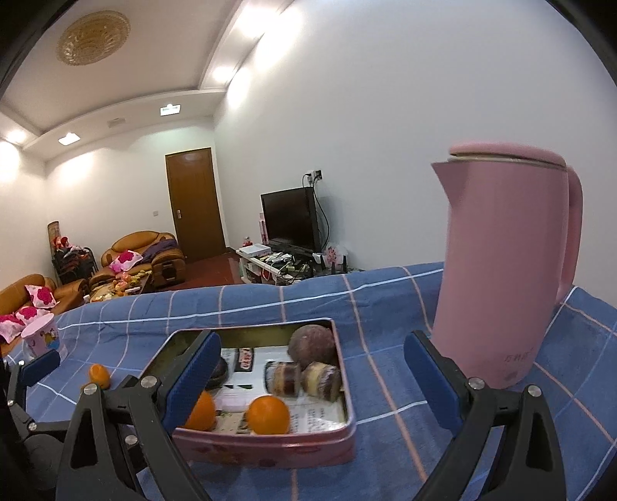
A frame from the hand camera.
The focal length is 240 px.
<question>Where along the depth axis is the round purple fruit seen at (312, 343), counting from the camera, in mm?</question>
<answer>Its depth is about 226 mm.</answer>
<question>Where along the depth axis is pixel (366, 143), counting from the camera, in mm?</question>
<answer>Its depth is about 1184 mm.</answer>
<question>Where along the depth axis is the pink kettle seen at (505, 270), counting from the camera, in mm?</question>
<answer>Its depth is about 129 mm.</answer>
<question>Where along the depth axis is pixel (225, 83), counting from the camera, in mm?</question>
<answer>Its depth is about 2667 mm.</answer>
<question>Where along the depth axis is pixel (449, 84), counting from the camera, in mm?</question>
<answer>Its depth is about 662 mm.</answer>
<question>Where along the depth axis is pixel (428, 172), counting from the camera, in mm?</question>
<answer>Its depth is about 938 mm.</answer>
